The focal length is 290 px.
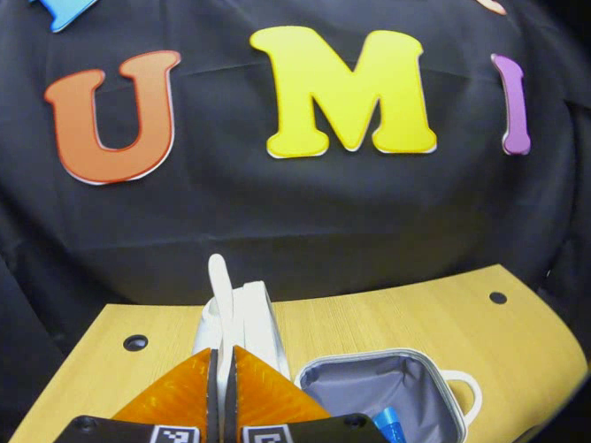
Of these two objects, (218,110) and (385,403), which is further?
(218,110)

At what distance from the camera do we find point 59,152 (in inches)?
15.31

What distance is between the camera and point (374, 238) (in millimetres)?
562

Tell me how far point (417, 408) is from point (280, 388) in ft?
1.095

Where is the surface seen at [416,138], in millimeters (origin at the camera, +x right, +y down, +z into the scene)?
(242, -178, 489)

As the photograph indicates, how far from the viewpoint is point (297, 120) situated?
451 mm

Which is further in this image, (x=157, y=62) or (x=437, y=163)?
(x=437, y=163)

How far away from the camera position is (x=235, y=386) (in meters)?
0.093

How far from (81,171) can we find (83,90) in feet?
0.626

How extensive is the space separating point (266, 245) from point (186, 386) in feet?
1.440

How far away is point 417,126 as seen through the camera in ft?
1.584

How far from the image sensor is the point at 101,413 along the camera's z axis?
9.34 inches

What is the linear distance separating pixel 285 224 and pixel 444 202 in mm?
360

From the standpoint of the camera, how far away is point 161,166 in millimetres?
445

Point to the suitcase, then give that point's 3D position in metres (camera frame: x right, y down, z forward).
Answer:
(381, 395), at (0.138, 0.265, 0.306)

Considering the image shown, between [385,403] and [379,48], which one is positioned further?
[379,48]

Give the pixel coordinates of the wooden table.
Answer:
[513, 332]

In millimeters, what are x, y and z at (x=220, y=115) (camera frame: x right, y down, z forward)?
(-119, -208, 437)

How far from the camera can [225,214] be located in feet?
1.620
